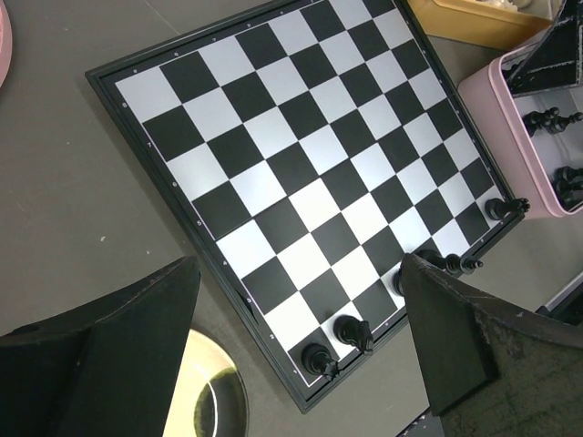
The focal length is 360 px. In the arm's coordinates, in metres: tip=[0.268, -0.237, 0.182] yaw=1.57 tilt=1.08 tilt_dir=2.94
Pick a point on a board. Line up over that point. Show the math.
Board: at (302, 132)
Spot straight below the gripper: (238, 273)
Offset right in the image: about 0.053 m
Offset up in the image: about 0.124 m
Image right, in the arm's axes = (cos(yaw), sin(yaw)) = (cos(1.57), sin(1.57)) = (0.001, 1.000)
Image up, in the arm's axes = (-sin(yaw), cos(yaw)) = (-1.000, 0.001)
Move = offset right * image right + offset up * image up = 0.053 * (0.001, 1.000) + 0.124 * (-1.000, 0.001) = (-0.124, 0.053) m
Goal = tip + move = (0.268, -0.237) + (-0.124, 0.053) = (0.144, -0.184) m
Distance to move = sqrt((-0.124)^2 + 0.053^2) = 0.135 m
Lined up already (within 0.02 m)? 0.135 >= 0.02, so no
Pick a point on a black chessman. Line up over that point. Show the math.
Black chessman: at (351, 331)
Spot straight below the gripper: (238, 273)
Offset right in the image: about 0.090 m
Offset up in the image: about -0.047 m
Image right, in the arm's axes = (cos(yaw), sin(yaw)) = (cos(1.57), sin(1.57)) = (0.001, 1.000)
Image up, in the arm's axes = (-sin(yaw), cos(yaw)) = (-1.000, 0.001)
Move = offset right * image right + offset up * image up = 0.090 * (0.001, 1.000) + (-0.047) * (-1.000, 0.001) = (0.047, 0.090) m
Goal = tip + move = (0.268, -0.237) + (0.047, 0.090) = (0.315, -0.147) m
Distance to move = sqrt(0.047^2 + 0.090^2) = 0.102 m
Lined up already (within 0.02 m)? 0.102 >= 0.02, so no
